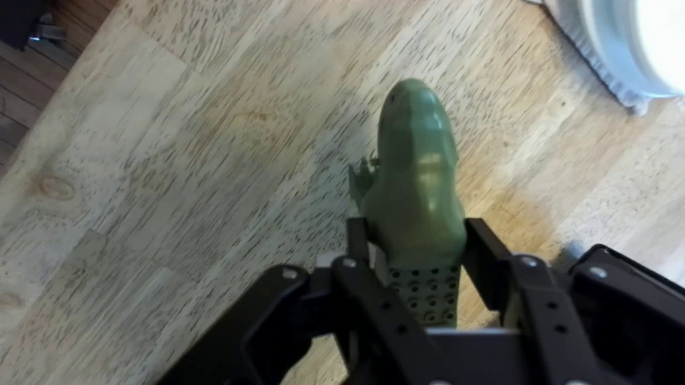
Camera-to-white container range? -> The white container sits about 21.5 centimetres away.
